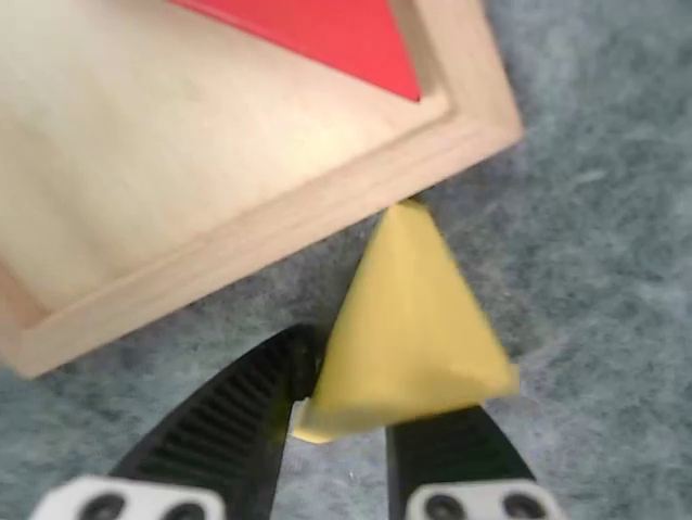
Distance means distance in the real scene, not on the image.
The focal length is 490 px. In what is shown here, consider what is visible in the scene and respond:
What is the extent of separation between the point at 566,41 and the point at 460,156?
3.1cm

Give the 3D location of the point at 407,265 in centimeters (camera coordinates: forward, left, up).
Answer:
(9.5, -1.2, -0.1)

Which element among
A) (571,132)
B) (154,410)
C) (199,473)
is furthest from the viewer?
(154,410)

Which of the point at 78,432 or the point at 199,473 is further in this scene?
the point at 78,432

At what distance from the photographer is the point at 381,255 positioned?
0.326 feet

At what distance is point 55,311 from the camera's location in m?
0.117

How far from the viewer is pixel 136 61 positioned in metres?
0.098

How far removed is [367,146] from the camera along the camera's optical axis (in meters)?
0.101

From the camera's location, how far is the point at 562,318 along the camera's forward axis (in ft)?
0.386

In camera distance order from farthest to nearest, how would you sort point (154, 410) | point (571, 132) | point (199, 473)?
point (154, 410), point (571, 132), point (199, 473)

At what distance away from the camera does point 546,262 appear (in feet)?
0.367

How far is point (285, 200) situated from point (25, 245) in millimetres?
60

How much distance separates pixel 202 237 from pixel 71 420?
0.068 metres

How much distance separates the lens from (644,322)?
118 millimetres

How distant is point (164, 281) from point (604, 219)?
9.8 centimetres

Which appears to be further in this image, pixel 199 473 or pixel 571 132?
pixel 571 132

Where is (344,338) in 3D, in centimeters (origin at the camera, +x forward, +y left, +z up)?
(10.2, 0.0, -1.6)

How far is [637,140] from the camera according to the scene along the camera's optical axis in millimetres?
102

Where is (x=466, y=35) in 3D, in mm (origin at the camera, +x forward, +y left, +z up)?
(87, -22, 40)

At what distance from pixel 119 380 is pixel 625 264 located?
12.7 centimetres

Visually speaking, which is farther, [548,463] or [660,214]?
[548,463]

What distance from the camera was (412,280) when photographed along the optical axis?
0.094 metres

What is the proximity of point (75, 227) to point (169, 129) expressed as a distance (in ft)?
0.103
